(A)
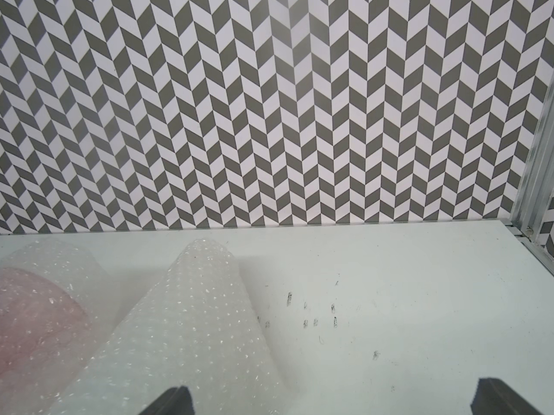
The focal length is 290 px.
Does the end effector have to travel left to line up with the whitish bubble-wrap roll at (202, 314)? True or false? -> True
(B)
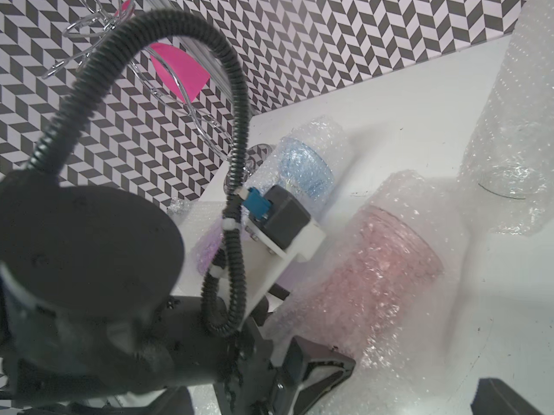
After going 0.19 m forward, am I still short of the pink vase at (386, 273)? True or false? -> False
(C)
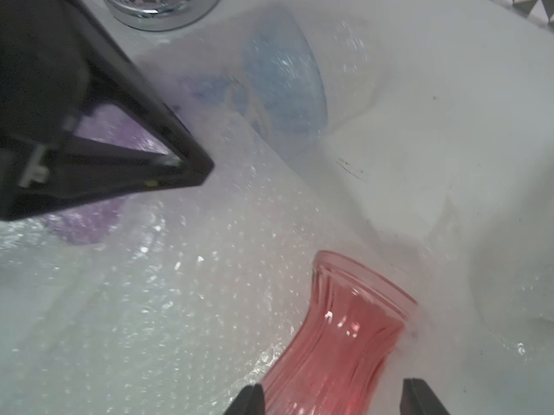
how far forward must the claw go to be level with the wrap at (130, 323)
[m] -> 0.122 m
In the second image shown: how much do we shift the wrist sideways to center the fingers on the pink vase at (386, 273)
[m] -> Right by 0.064 m
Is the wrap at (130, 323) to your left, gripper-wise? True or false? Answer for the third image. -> True
